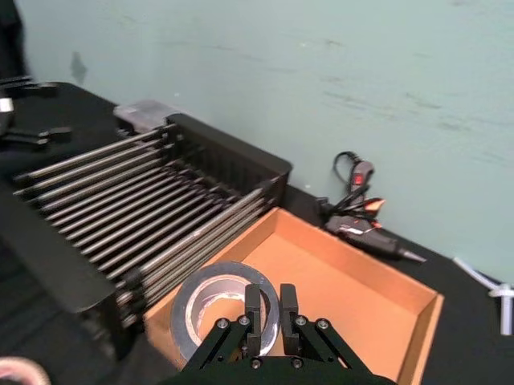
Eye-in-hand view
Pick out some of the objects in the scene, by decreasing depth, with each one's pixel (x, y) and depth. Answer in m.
1. clear plastic container: [143, 116]; 0.557 m
2. black roller conveyor: [108, 231]; 0.376 m
3. orange cardboard box: [389, 318]; 0.329 m

